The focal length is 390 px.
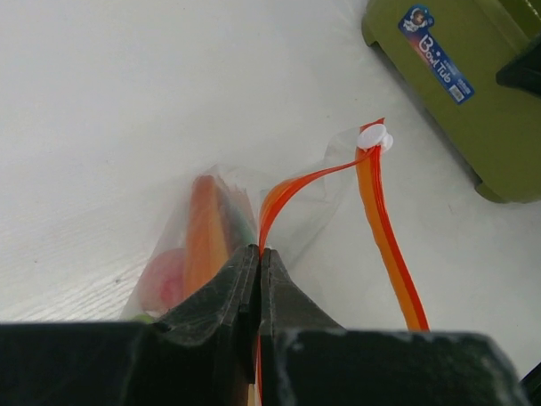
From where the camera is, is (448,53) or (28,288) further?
(448,53)

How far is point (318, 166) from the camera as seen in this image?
0.439m

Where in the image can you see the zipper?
(385, 227)

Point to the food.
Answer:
(202, 227)

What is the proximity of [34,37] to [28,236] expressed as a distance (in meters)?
0.202

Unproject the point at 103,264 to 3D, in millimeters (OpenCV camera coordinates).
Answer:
(-149, 55, 344)

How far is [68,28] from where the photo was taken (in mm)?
400

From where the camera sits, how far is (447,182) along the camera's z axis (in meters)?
0.490

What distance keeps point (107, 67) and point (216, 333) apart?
0.402 metres

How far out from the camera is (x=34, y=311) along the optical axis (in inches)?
12.50

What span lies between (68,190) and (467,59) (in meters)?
0.427

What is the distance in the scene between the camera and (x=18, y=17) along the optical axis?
38.6cm

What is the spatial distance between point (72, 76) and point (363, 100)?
0.331 metres

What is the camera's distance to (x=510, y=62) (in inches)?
14.28

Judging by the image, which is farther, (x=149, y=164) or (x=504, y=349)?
(x=504, y=349)

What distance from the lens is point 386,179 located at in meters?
0.463

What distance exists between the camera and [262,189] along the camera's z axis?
410 millimetres

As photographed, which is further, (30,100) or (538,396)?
(538,396)

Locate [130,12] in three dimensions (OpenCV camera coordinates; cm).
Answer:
(-15.4, -20.9, 42.7)

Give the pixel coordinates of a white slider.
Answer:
(374, 136)
